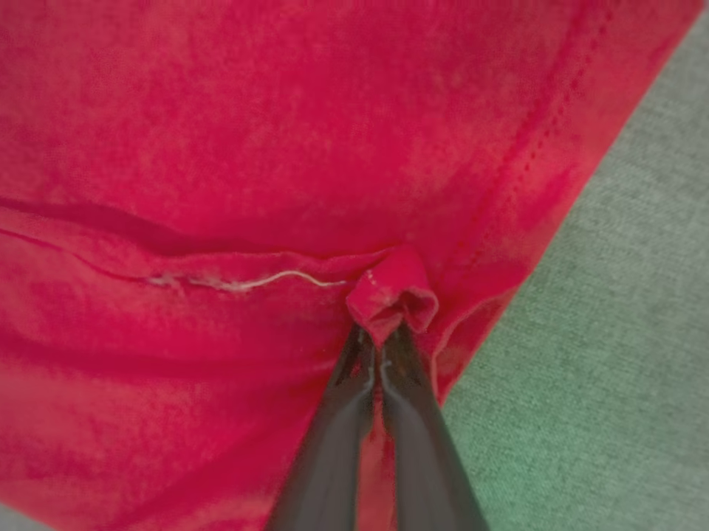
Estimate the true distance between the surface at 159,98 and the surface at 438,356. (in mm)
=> 86 millimetres
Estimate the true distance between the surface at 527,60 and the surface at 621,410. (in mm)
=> 84 millimetres
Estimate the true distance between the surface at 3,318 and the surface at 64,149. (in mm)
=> 48 millimetres
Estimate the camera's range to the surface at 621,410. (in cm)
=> 8.4 centimetres
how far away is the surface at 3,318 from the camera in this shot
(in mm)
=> 96 millimetres
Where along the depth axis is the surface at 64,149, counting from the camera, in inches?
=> 3.4 inches
